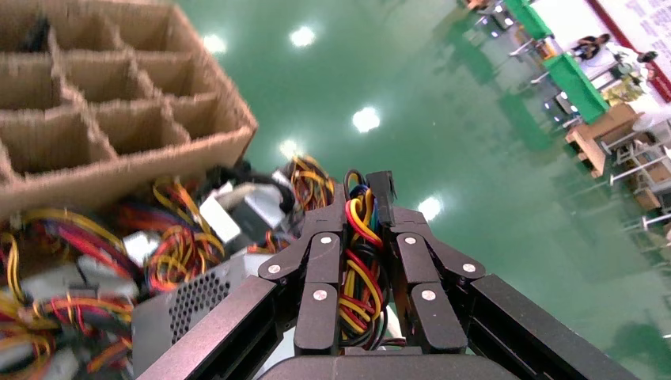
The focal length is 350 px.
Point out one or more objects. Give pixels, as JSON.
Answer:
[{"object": "box", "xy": [191, 301]}]

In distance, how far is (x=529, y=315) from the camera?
82 mm

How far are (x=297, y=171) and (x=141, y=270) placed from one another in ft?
0.798

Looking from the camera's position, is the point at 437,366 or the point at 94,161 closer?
the point at 437,366

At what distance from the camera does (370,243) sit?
12.8 cm

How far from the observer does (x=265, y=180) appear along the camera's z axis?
52.4cm

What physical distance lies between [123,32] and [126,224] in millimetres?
313

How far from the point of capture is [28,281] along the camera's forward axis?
1.082 ft

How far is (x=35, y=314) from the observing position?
0.984 ft

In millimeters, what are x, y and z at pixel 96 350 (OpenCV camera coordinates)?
(-232, 151, 329)

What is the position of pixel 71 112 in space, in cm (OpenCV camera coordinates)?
(-31.9, -9.7, 40.9)

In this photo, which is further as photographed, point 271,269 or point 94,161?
point 94,161

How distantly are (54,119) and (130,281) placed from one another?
0.708 feet

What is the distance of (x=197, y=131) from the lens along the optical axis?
1.907 ft

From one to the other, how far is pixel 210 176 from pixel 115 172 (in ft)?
0.421

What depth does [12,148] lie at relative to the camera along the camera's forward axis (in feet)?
1.288

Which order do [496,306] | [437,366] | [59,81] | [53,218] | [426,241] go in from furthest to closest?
[59,81] → [53,218] → [426,241] → [496,306] → [437,366]

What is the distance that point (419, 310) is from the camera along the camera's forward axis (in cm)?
8.4
